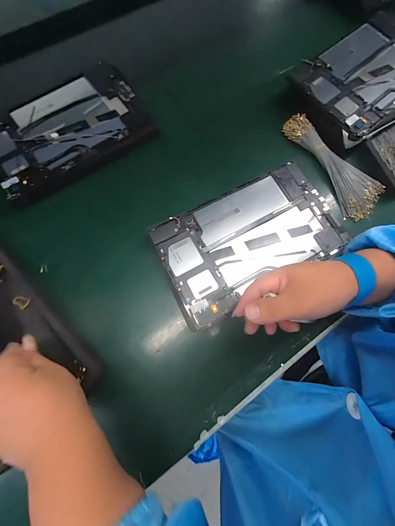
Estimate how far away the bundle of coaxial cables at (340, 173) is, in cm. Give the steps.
Opposite edges: (282, 127), (373, 209)
Actual size ~ 19.7 cm
Size in the image = sqrt((373 - 282)**2 + (209 - 127)**2) = 122 px
Focal length ~ 220 px
Depth = focal length * actual size / size in the image = 220 * 19.7 / 122 = 35.5 cm
